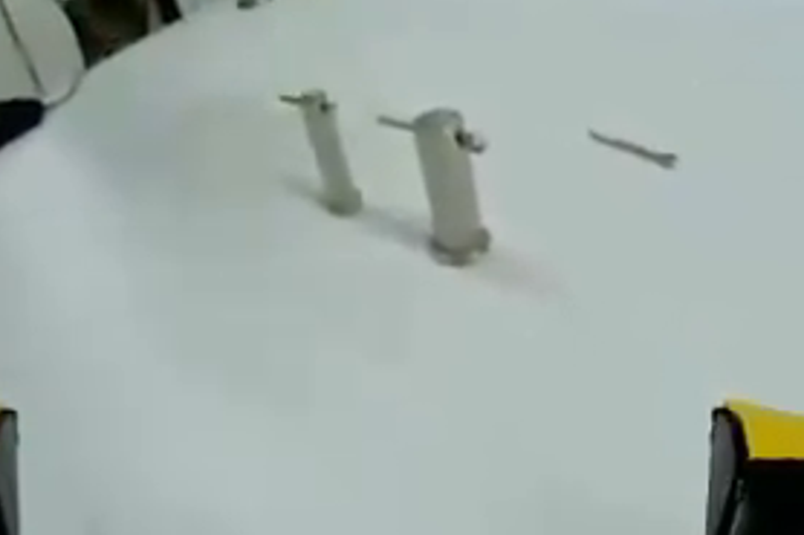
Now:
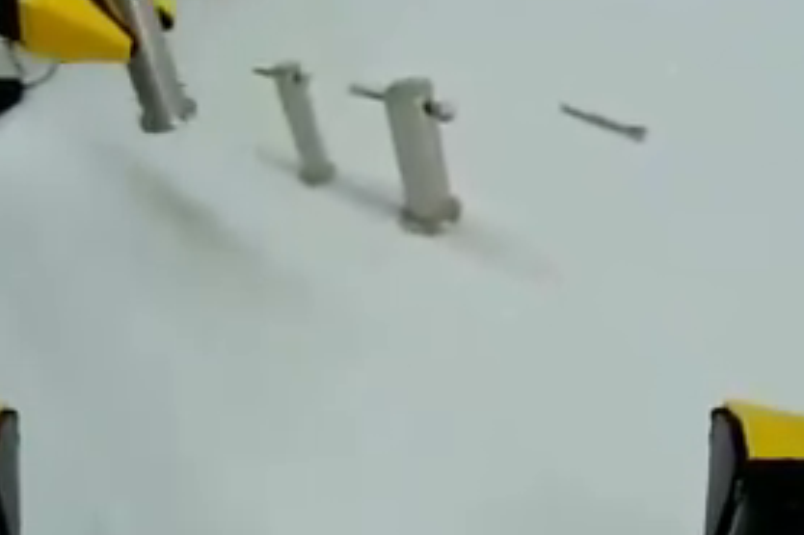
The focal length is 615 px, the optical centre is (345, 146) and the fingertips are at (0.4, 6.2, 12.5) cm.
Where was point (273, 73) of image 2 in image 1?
[299, 101]
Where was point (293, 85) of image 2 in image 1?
[320, 113]
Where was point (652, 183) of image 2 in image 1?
[676, 208]
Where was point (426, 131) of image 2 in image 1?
[457, 162]
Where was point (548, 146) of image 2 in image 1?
[576, 173]
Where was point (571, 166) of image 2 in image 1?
[600, 194]
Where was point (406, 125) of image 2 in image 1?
[436, 156]
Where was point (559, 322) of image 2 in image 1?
[588, 353]
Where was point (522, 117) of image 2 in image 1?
[550, 143]
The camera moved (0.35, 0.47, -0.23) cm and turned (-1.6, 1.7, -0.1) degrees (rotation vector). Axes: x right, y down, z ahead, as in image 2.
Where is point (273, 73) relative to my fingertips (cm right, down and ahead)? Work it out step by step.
In image 1: (299, 101)
Lens distortion: small
Without the rotation = (299, 101) rotated by (1.6, -1.7, 0.1) degrees = (281, 83)
Shift in y = 83 - 73 = 10 px
Pixels from centre = 83 - 146 = -63 px
Depth = (focal length * move down - pixels from centre * move ahead) / shift = (615 * 0.47 - (-63) * (-0.23)) / 10 = (289.05 - 14.49) / 10 = 274.56 / 10 = 27.5 cm
Right of the camera = (x - centre x) * depth / focal length = (273 - 345) * 27.5 / 615 = -3.2 cm
Down from the camera = (y - centre y) * depth / focal length = (73 - 146) * 27.5 / 615 = -3.3 cm
From the fingertips = (right, down, depth) - fingertips = (-3.2, -3.3, 27.5) - (0.4, 6.2, 12.5) = (-3.6, -9.5, 15.0) cm
If I closed now, would that point be between the fingertips? no
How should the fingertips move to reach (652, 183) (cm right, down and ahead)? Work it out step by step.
In image 1: (676, 208)
Lens distortion: too large to triangulate
Depth: about 24.8 cm
Right of the camera: about 13.6 cm
Down from the camera: about 1.7 cm
From the fingertips = (right, down, depth) - fingertips = (13.6, 1.7, 24.8) - (0.4, 6.2, 12.5) = (13.2, -4.5, 12.3) cm
If I closed now, would that point be between the fingertips? no
